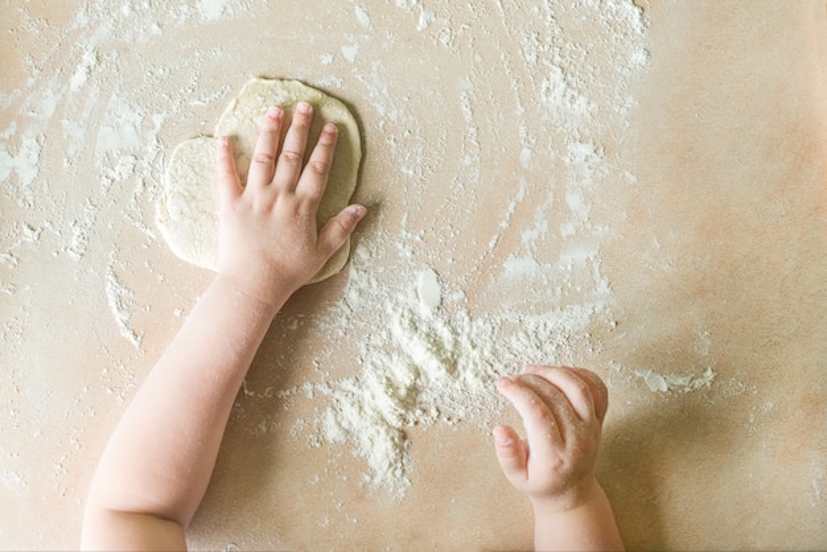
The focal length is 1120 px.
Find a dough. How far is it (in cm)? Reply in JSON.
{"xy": [243, 131], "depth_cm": 60.7}
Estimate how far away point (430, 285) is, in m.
0.613
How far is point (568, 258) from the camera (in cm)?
61.6
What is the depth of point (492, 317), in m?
0.612
